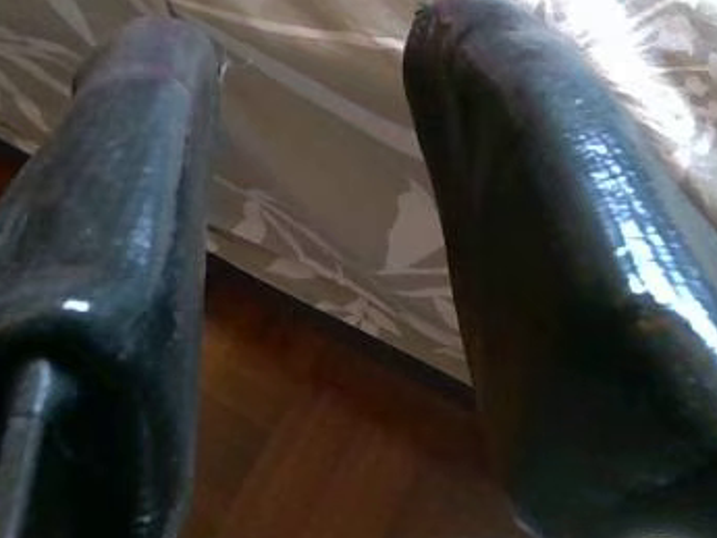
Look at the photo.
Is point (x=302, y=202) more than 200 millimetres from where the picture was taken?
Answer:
yes
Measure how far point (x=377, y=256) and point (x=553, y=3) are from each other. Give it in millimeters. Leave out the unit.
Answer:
140
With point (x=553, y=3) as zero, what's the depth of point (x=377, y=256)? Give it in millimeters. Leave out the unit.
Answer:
107
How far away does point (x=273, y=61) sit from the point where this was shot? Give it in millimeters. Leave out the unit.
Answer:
283
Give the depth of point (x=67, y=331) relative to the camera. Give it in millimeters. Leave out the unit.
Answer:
65
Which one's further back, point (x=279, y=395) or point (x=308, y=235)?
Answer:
point (x=279, y=395)
